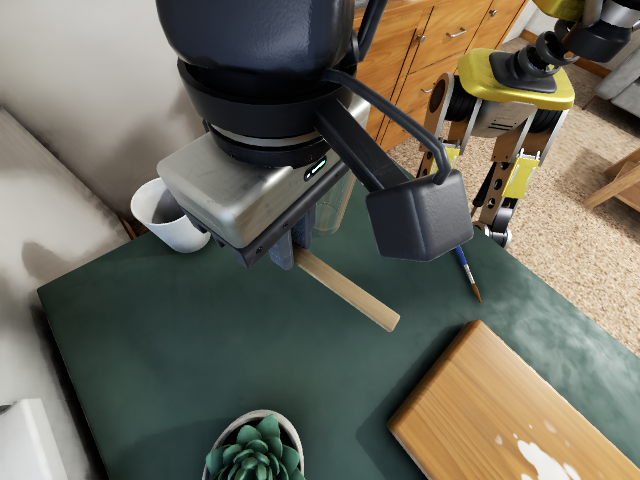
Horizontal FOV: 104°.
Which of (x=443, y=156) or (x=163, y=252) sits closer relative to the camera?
(x=443, y=156)

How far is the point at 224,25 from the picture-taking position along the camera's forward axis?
7.3cm

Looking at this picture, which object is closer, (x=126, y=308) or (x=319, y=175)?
(x=319, y=175)

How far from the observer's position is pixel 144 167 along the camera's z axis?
1056 mm

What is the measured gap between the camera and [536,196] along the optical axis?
1578 mm

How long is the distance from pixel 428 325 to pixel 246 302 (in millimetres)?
252

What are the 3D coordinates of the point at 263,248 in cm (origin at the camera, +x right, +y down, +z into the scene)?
(-3.0, 0.5, 13.3)

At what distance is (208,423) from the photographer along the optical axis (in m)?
0.268

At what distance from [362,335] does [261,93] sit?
31.1 centimetres

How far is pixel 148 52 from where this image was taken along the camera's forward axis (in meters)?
0.799

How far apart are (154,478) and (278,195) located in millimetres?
318

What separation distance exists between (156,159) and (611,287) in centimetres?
231.9

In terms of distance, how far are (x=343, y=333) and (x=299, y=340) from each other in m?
0.058

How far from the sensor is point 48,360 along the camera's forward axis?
287 millimetres

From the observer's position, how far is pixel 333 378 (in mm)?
301

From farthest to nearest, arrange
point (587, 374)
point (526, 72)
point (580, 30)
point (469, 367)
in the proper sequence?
point (526, 72) > point (580, 30) > point (587, 374) > point (469, 367)

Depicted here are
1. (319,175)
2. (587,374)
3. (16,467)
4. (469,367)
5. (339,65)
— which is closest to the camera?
(339,65)

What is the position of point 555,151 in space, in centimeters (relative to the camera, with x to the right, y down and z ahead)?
(173.5, -65.2, 183.1)

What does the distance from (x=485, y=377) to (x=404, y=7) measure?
101.8 centimetres

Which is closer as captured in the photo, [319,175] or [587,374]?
[319,175]

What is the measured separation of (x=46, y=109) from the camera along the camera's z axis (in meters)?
0.738

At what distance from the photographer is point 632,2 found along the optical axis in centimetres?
38.8

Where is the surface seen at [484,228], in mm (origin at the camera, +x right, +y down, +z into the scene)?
(525, -37, 794)
